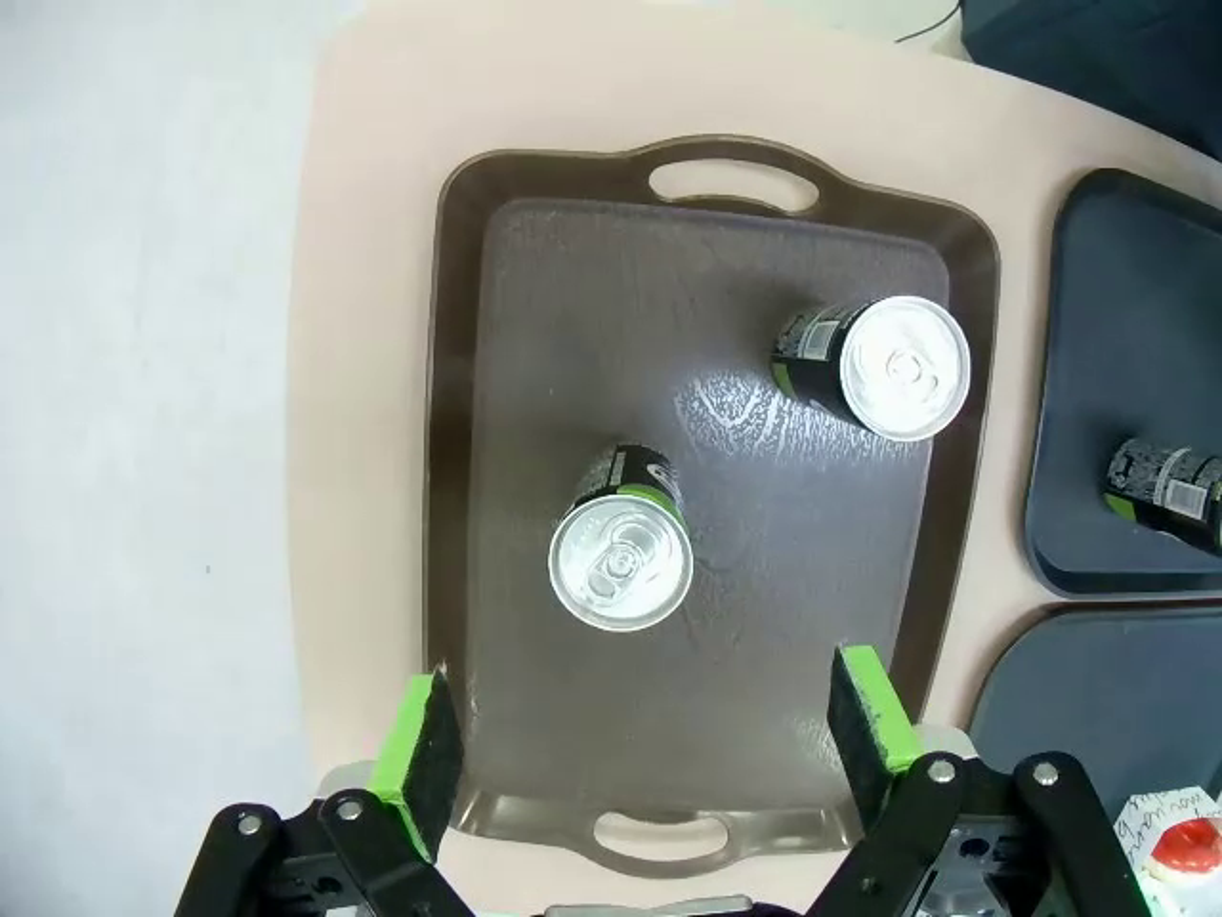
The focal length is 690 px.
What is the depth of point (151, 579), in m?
0.377
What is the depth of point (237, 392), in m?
0.348
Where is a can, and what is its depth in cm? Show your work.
Position in the image: (621, 545)
Endpoints: (549, 553), (684, 526)
Span in pixels = √((684 - 549)² + (553 - 526)²) = 138 px
Physical span ≈ 4.9 cm
Depth = focal length · physical span / span in pixels = 690 · 4.9 / 138 = 24.5 cm
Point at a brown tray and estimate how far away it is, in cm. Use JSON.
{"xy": [604, 310], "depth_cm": 33.5}
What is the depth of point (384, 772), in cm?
10.1
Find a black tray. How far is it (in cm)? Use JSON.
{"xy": [1135, 310], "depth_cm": 33.3}
